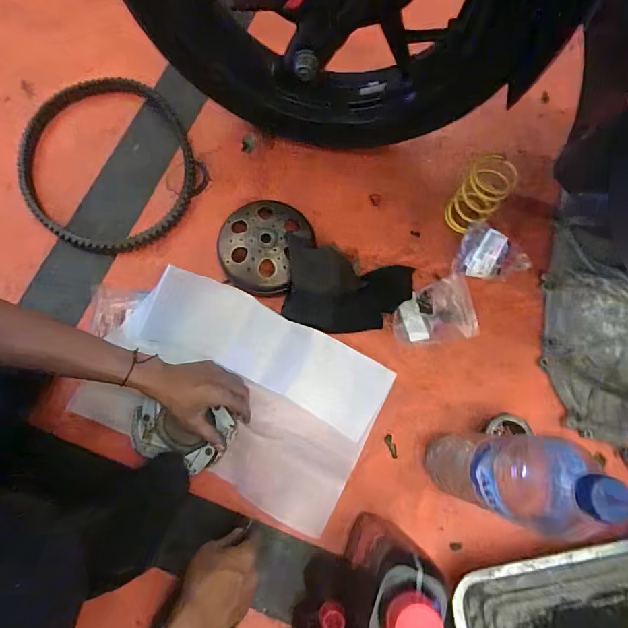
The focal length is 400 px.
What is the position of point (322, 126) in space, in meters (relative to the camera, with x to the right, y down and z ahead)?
(0.014, -0.322, 0.687)

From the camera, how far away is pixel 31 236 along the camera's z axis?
68.3cm

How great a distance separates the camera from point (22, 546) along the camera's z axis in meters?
0.48

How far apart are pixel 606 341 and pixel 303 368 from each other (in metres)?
0.43

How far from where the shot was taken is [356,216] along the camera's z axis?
0.70 metres

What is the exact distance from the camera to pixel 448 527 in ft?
1.83

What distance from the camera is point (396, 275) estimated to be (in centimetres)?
64.1

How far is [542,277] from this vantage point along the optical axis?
0.66m

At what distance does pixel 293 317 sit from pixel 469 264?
0.29 m

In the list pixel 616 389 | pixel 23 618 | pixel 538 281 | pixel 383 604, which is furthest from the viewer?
pixel 538 281

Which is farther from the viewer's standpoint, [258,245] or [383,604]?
[258,245]

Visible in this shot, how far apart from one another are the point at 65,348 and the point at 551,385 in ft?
2.14

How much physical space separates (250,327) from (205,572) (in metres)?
0.32

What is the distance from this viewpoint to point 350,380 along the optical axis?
0.59m

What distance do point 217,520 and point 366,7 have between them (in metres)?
0.73

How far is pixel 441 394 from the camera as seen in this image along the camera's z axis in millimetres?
602

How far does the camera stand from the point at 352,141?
0.70 m

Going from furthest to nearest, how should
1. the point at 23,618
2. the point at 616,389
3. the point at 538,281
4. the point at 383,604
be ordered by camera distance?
the point at 538,281 → the point at 616,389 → the point at 23,618 → the point at 383,604

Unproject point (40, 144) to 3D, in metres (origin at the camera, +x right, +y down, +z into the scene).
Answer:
(-0.485, -0.301, 0.710)

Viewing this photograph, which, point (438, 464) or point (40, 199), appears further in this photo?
point (40, 199)

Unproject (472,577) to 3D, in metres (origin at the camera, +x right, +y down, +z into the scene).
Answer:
(0.198, 0.331, 0.503)

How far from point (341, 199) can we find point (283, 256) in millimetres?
182

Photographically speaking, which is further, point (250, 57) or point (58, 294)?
point (58, 294)
